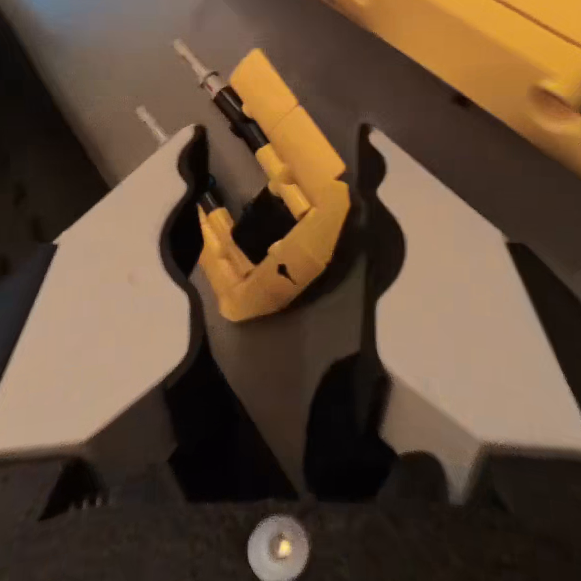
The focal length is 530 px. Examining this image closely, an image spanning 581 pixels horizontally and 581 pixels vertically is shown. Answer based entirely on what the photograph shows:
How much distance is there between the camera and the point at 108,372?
74mm

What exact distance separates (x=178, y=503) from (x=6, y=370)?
1.24 inches

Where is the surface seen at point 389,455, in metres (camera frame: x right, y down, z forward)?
(0.027, 0.042, 0.155)

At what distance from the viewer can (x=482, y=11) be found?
84 mm

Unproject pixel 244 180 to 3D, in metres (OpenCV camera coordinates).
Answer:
(-0.016, -0.039, 0.176)

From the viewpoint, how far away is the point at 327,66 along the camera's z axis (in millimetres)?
154

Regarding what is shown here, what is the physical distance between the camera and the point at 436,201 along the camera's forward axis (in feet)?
0.336

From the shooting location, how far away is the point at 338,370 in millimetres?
162

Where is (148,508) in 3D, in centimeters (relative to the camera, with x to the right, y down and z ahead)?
(-1.4, 2.1, 5.7)

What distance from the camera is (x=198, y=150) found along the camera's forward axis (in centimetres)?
11.9

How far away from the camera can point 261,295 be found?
0.538 ft

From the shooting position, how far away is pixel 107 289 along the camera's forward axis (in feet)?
0.279

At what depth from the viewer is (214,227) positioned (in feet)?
0.566
